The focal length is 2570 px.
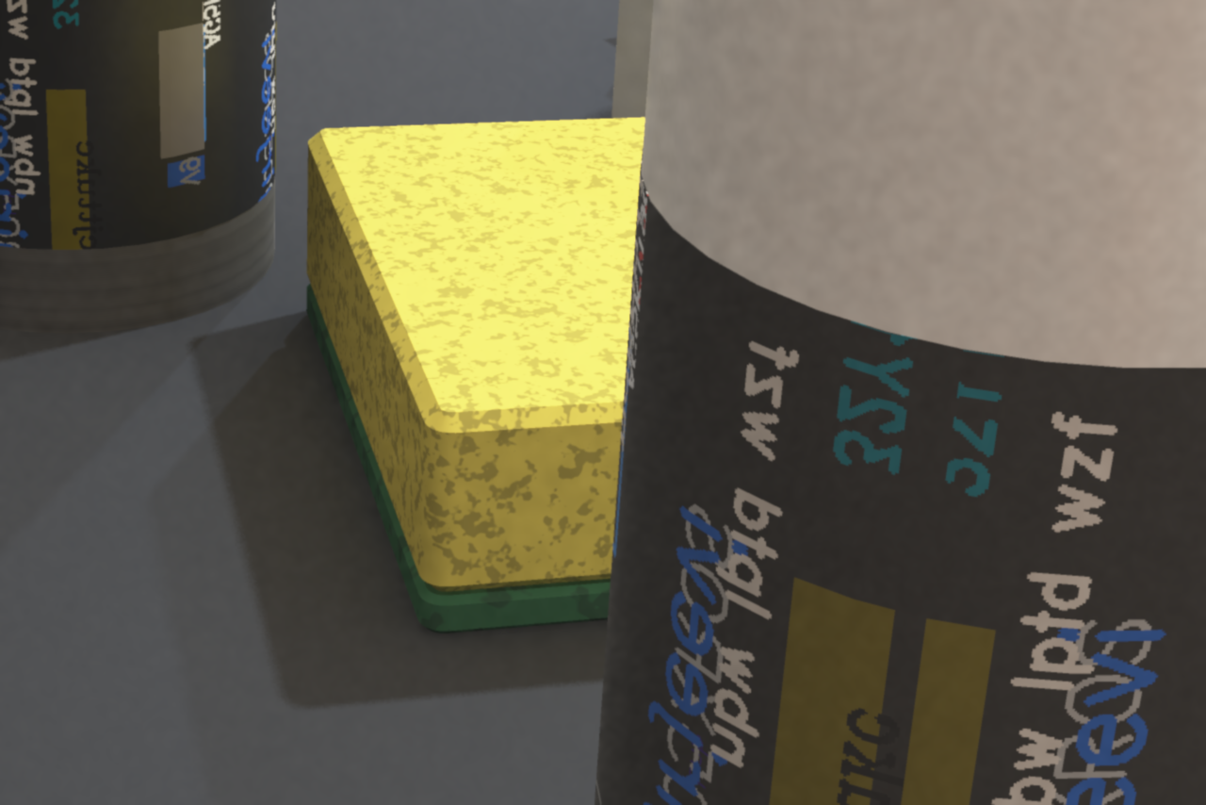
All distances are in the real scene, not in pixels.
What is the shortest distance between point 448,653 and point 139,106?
4.61 inches

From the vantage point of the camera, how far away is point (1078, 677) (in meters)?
0.177

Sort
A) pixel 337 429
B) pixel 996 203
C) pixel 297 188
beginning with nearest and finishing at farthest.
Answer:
pixel 996 203
pixel 337 429
pixel 297 188

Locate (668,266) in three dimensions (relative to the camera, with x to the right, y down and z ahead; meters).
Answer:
(0.005, -0.010, 0.183)

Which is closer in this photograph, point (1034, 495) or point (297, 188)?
point (1034, 495)

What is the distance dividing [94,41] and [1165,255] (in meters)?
0.269

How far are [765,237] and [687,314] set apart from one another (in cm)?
1.2

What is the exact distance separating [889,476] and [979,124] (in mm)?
26

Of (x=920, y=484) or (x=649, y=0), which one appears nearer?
(x=920, y=484)

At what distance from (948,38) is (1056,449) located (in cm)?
2.9

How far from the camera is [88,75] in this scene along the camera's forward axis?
1.325 feet

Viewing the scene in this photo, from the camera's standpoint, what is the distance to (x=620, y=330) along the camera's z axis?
359 millimetres

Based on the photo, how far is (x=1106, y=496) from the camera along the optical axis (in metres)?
0.170

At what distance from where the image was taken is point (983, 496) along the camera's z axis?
17.1 cm

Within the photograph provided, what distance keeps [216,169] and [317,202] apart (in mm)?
21

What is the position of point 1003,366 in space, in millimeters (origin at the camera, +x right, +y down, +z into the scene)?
(26, -2, 167)

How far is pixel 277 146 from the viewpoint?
503mm

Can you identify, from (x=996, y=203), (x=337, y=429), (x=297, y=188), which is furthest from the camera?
(x=297, y=188)

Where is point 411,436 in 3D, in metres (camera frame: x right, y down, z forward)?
(-0.026, 0.005, 0.345)

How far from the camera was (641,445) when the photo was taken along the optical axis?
19.3 centimetres

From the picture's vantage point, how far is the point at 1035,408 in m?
0.168

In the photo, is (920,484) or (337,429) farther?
(337,429)

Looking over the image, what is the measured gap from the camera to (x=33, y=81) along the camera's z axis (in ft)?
1.322
